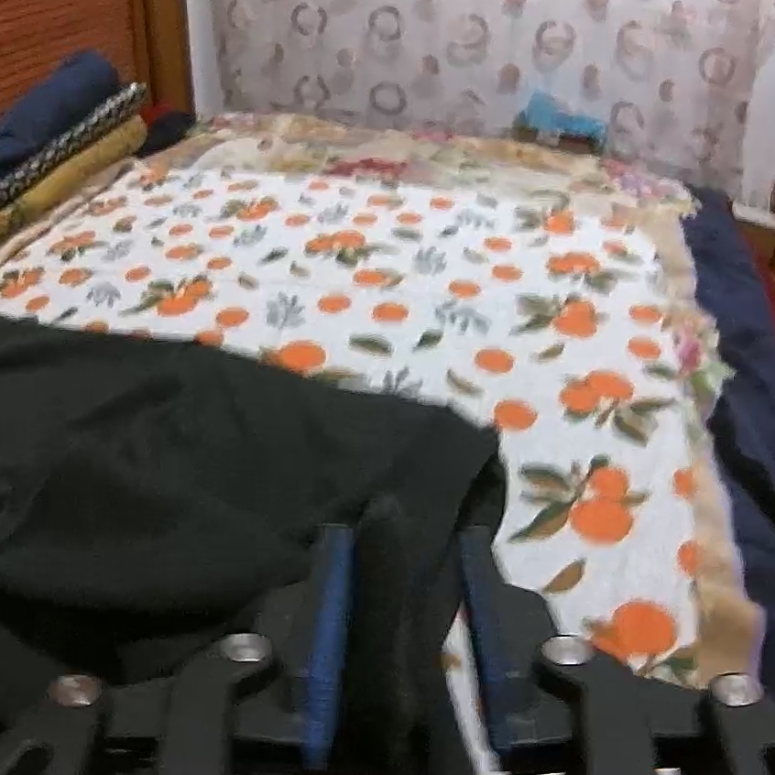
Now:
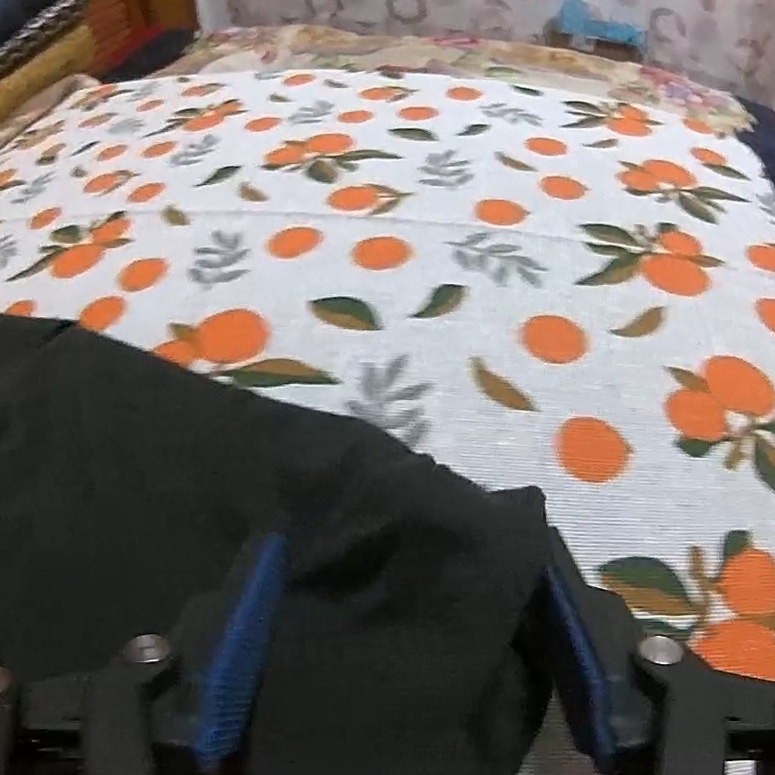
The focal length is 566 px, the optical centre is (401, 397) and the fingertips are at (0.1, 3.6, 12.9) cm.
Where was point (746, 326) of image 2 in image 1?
[619, 353]
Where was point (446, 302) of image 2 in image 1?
[432, 340]
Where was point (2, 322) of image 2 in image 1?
[131, 340]
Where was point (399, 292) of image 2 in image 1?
[403, 334]
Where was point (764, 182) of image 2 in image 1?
[654, 265]
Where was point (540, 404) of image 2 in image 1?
[486, 392]
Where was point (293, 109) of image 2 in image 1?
[319, 210]
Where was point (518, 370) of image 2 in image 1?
[475, 376]
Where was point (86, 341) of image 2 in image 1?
[211, 351]
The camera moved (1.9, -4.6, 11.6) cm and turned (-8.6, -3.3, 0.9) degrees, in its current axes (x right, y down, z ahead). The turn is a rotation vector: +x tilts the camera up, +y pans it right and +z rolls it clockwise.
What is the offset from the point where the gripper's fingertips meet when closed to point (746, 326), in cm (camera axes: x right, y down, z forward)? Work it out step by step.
Same point in image 1: (619, 353)
Lens distortion: too large to triangulate
Depth by eye: about 17.0 cm
Right of the camera: about 12.0 cm
Down from the camera: about -2.5 cm
Offset = (right, down, depth) - fingertips = (12.0, -2.5, 17.0) - (0.1, 3.6, 12.9) = (11.9, -6.1, 4.1) cm
Between the fingers? no
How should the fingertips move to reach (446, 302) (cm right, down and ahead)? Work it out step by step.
Same point in image 1: (432, 340)
Lens distortion: small
With the camera's turn undone = (432, 340) rotated by (8.6, 3.3, -0.9) degrees = (465, 251)
Disparity in y = 251 - 302 = -51 px
Pixels from centre = 251 - 397 = -146 px
Depth = (focal length * move down - pixels from centre * move ahead) / disparity = (566 * (-4.6) - (-146) * 11.6) / (-51) = (-2603.6 - (-1693.6)) / (-51) = -910 / (-51) = 17.8 cm
Right of the camera = (x - centre x) * depth / focal length = (446 - 401) * 17.8 / 566 = 1.4 cm
Down from the camera = (y - centre y) * depth / focal length = (302 - 397) * 17.8 / 566 = -3.0 cm
Offset = (right, down, depth) - fingertips = (1.4, -3.0, 17.8) - (0.1, 3.6, 12.9) = (1.3, -6.6, 4.9) cm
Between the fingers? no
